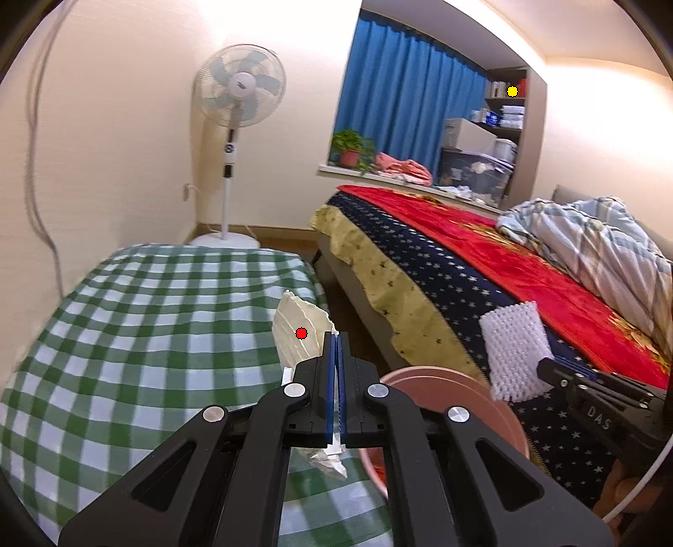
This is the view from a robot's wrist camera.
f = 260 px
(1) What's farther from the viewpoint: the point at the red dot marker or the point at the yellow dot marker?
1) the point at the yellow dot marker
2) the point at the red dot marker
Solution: 1)
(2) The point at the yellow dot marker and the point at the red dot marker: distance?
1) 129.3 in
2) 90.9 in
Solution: 1)
